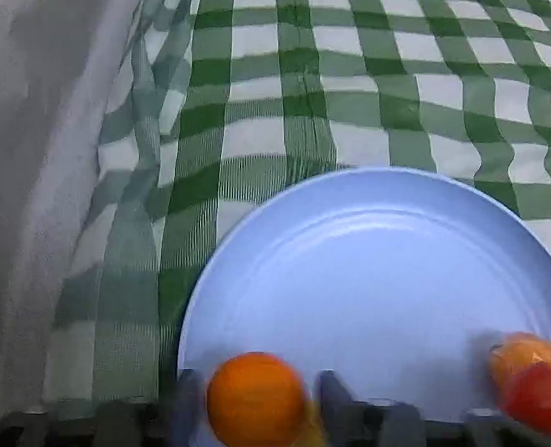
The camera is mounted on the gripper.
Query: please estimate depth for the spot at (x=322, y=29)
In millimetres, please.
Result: It's about 320 mm away.
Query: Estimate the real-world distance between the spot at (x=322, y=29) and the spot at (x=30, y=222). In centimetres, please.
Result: That's roughly 23.7 cm.
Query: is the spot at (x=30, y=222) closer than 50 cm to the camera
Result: yep
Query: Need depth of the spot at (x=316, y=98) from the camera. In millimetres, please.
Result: It's 268 mm away.
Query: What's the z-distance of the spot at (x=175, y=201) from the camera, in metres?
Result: Depth: 0.222 m.
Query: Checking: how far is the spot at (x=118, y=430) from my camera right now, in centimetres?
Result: Roughly 8.1 cm from the viewpoint.
